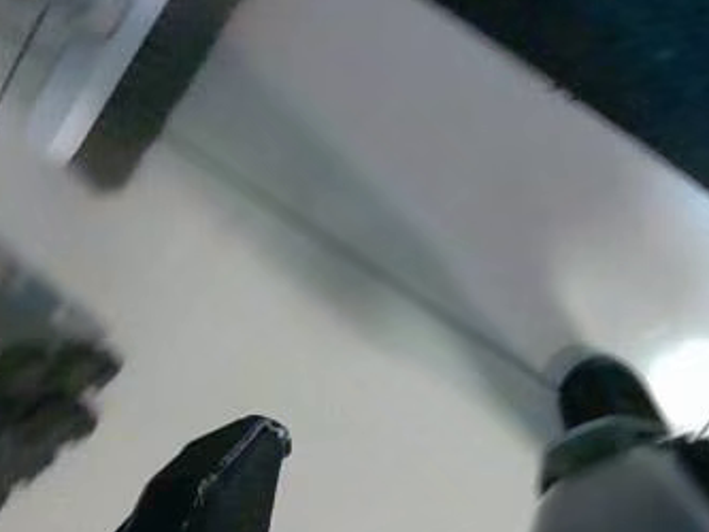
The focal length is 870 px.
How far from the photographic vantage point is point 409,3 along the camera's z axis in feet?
2.142

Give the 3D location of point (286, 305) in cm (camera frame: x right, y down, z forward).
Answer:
(-5.3, 3.3, 71.1)

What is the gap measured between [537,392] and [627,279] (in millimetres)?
114

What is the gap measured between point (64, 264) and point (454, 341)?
0.313 meters

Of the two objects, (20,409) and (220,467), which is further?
(20,409)

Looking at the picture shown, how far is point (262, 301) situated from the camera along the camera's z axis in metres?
0.715

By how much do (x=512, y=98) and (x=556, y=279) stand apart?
139 millimetres

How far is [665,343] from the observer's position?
62.6 cm

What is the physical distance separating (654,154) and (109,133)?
41.4 cm

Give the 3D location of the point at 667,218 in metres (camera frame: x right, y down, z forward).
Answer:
(0.232, -0.036, 0.619)

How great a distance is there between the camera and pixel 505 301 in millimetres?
660

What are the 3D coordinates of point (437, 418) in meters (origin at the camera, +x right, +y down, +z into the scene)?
(0.067, 0.122, 0.683)

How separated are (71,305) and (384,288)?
0.821ft

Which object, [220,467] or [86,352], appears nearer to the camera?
[220,467]

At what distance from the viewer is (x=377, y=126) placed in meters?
0.663

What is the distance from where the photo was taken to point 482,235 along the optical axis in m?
0.653

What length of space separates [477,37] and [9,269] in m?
0.411

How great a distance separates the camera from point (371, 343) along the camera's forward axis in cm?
69.7

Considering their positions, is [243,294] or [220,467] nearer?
[220,467]

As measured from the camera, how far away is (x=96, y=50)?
65.8 centimetres

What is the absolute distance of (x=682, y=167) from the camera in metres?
0.610
